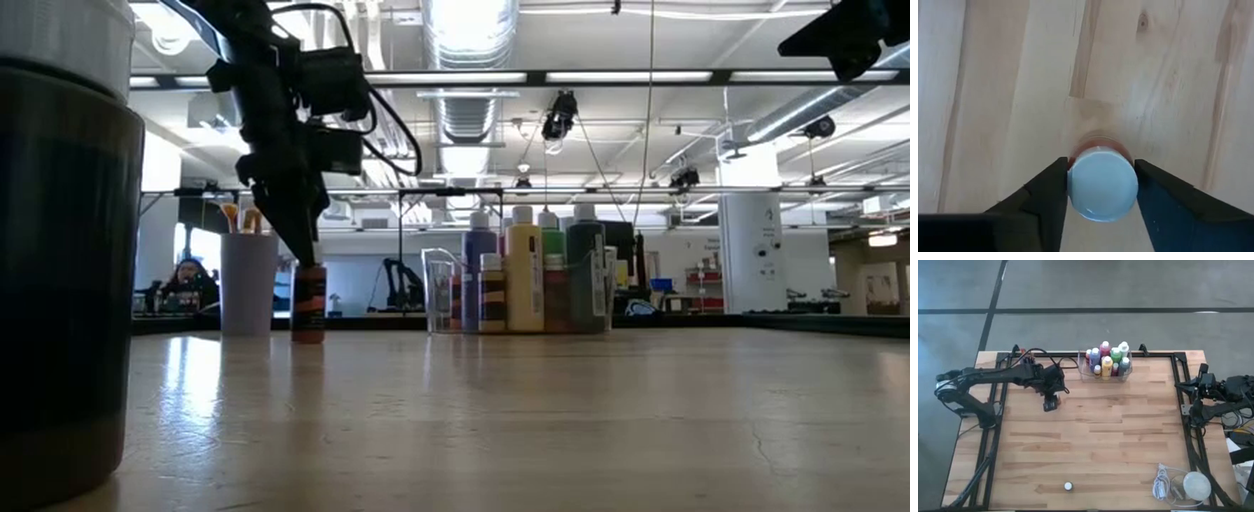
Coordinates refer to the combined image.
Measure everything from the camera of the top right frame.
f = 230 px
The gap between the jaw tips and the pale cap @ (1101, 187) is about 2 cm.
